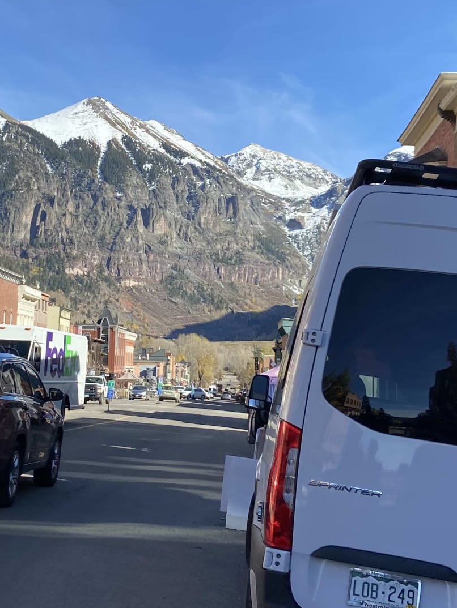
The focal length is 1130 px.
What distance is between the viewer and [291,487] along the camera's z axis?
17.0 feet

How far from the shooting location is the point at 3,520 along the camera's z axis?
37.4 ft

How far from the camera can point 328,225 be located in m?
5.84

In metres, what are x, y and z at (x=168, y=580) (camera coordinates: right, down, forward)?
(-0.48, 2.14, 8.85)

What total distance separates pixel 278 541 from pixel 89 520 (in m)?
7.06

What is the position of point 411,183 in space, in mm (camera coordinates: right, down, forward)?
(887, -589, 5575)

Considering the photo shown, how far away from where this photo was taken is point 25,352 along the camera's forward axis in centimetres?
3610

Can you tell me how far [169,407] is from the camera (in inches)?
3146

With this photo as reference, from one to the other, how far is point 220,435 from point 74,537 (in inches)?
978

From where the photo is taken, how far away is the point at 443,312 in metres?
5.23

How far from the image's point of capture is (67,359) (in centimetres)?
4458

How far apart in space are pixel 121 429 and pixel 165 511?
825 inches

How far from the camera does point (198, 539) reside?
36.5 ft

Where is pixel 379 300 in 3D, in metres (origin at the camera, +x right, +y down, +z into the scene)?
(0.68, -0.02, 5.26)

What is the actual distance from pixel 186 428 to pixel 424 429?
33.9 meters

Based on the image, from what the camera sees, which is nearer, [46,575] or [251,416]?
[46,575]

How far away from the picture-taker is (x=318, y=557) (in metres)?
5.11

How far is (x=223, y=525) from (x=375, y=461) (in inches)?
301

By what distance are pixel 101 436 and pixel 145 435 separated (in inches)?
81.6
